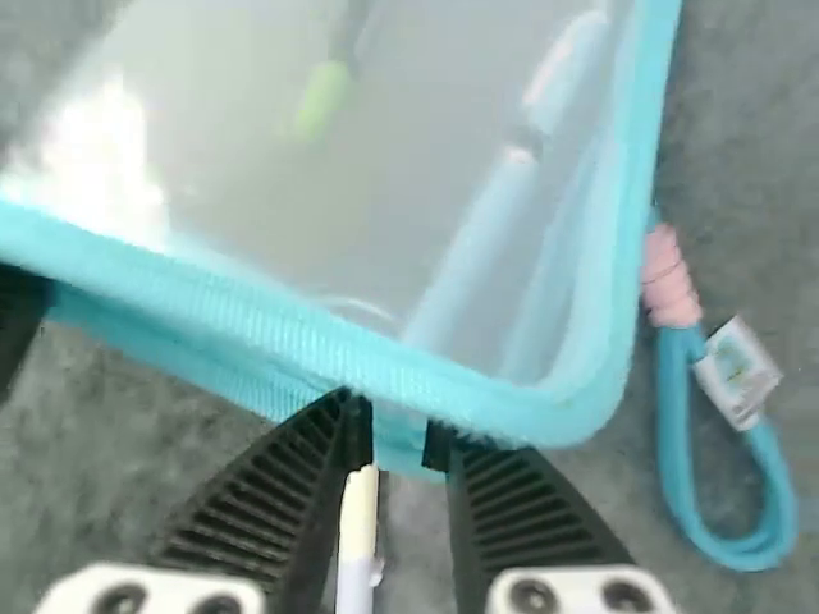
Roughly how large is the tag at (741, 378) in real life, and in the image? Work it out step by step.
Real span ≈ 2.9 cm
Opposite edges: (709, 338), (760, 402)
Span in the image = √((760 - 709)² + (402 - 338)²) = 82 px
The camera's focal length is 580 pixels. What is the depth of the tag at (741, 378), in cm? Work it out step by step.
Depth = focal length × real span / span in the image = 580 × 2.9 / 82 = 20.5 cm
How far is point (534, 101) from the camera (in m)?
0.211
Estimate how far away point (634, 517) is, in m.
0.203
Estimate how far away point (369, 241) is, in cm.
20.0
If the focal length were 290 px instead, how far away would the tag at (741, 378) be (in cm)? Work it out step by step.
Depth = focal length × real span / span in the image = 290 × 2.9 / 82 = 10.3 cm
